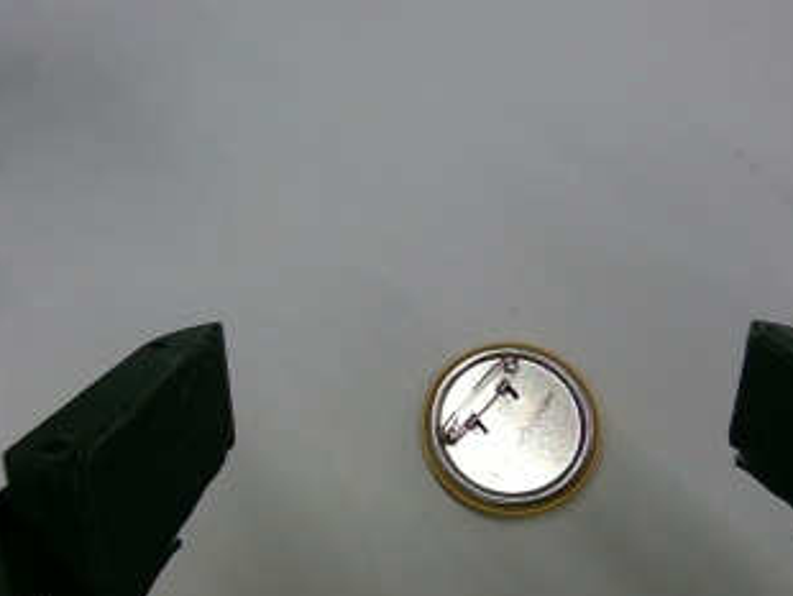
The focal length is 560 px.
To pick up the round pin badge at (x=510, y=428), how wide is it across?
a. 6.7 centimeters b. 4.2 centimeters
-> b
